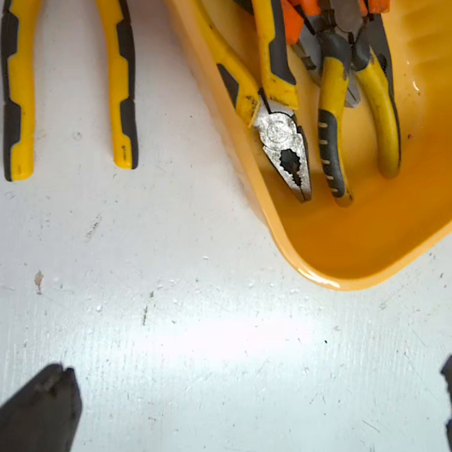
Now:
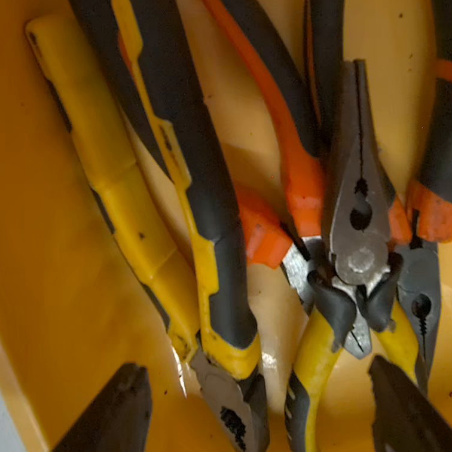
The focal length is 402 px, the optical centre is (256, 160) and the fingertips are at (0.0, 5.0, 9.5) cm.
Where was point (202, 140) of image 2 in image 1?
out of view
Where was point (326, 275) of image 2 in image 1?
[330, 28]
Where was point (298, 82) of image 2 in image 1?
out of view
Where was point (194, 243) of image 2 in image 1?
[257, 2]
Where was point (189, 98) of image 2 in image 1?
out of view
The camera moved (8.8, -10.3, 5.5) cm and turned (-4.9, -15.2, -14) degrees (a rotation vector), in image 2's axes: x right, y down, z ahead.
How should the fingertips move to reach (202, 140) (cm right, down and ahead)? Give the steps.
Same point in image 1: out of view, so can't triangulate
Depth by eye ≈ 11.4 cm
Right of the camera = (x - centre x) · depth / focal length = (202 - 256) · 11.4 / 402 = -1.5 cm
Down from the camera = (y - centre y) · depth / focal length = (140 - 160) · 11.4 / 402 = -0.6 cm
Offset = (right, down, depth) - fingertips = (-1.5, -0.6, 11.4) - (0.0, 5.0, 9.5) = (-1.5, -5.6, 1.9) cm
Between the fingers? no
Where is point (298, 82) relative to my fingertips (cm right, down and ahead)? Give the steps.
Same point in image 1: out of view, so can't triangulate
Depth by eye ≈ 12.9 cm
Right of the camera = (x - centre x) · depth / focal length = (298 - 256) · 12.9 / 402 = 1.3 cm
Down from the camera = (y - centre y) · depth / focal length = (82 - 160) · 12.9 / 402 = -2.5 cm
Offset = (right, down, depth) - fingertips = (1.3, -2.5, 12.9) - (0.0, 5.0, 9.5) = (1.3, -7.5, 3.4) cm
Between the fingers? no
